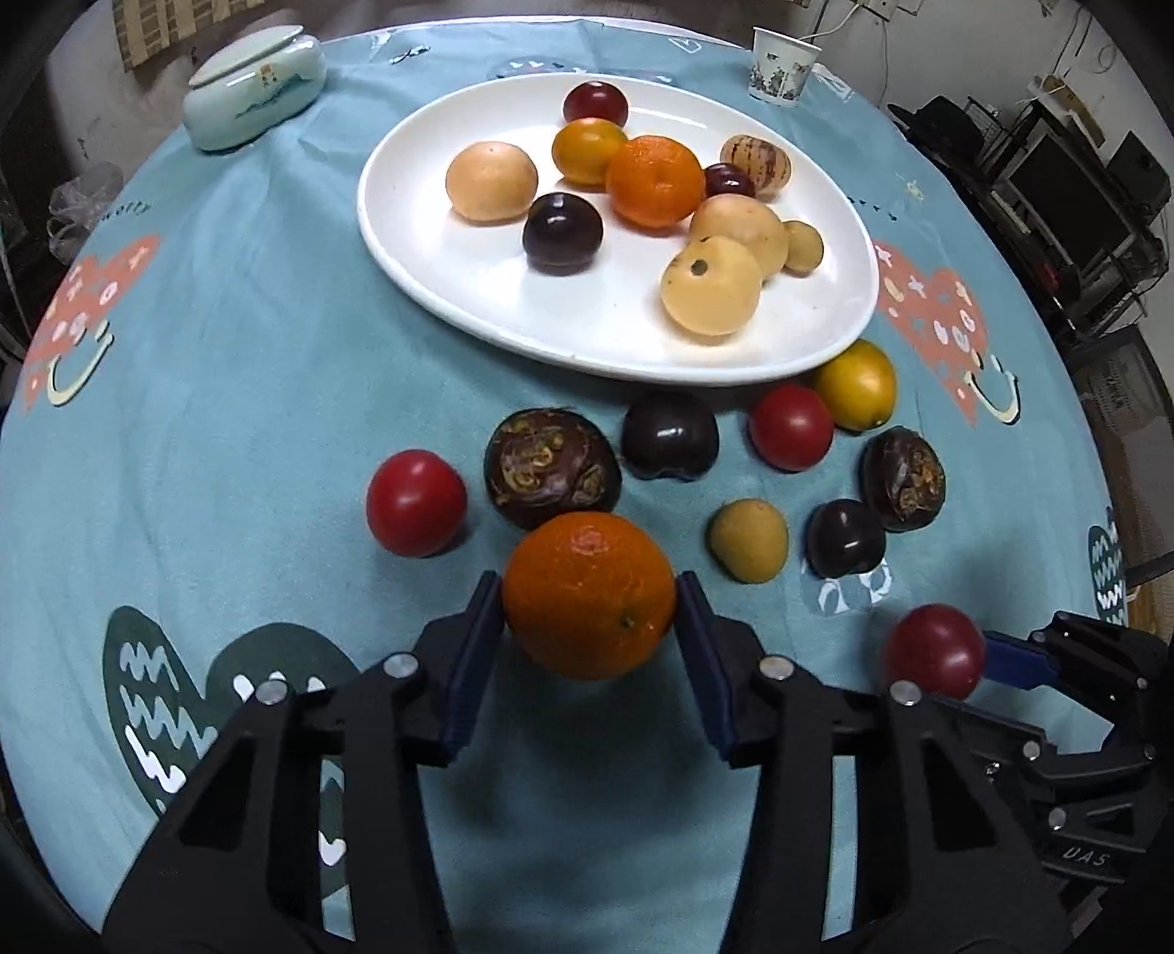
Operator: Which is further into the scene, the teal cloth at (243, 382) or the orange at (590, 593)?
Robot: the teal cloth
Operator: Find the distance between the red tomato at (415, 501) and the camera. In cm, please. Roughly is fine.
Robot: 12 cm
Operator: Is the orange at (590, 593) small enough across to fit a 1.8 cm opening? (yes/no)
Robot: no
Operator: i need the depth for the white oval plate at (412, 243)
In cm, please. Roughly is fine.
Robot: 16 cm
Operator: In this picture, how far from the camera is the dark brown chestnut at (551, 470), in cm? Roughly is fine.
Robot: 13 cm
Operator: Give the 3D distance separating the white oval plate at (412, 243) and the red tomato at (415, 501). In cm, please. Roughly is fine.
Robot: 11 cm
